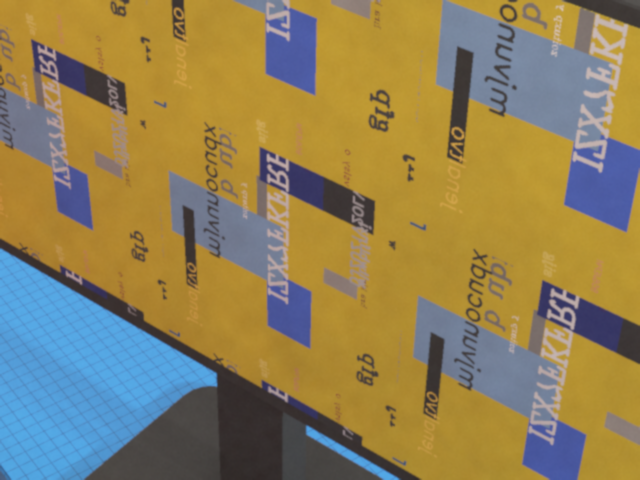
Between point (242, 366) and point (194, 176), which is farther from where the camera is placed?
point (242, 366)

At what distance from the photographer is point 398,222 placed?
28.35 inches

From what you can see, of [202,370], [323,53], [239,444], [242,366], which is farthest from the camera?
[202,370]

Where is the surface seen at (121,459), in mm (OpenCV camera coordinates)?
(-141, 156, 1007)

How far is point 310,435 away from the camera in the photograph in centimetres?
104.1

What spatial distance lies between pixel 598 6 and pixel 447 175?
13.2 cm

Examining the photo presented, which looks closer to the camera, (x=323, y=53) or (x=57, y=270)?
(x=323, y=53)

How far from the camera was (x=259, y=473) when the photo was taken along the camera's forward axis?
945mm

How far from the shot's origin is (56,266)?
95.4 cm

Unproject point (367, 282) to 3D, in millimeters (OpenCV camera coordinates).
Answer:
(26, 23, 759)

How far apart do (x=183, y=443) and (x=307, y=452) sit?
3.53 inches

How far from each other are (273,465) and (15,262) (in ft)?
1.20

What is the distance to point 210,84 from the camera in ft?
2.49

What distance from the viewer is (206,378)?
1085mm

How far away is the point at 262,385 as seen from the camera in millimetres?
872

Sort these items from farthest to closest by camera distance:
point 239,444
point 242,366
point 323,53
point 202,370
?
point 202,370
point 239,444
point 242,366
point 323,53

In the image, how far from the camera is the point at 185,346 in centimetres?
90.5

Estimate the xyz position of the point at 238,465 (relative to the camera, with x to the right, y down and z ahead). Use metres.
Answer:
(-0.055, 0.153, 0.957)

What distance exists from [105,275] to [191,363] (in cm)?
19.5

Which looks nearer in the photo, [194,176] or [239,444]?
[194,176]

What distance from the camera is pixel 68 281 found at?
95.5 centimetres

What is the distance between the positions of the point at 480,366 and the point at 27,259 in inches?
14.76

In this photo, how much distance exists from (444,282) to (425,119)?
9.4 centimetres
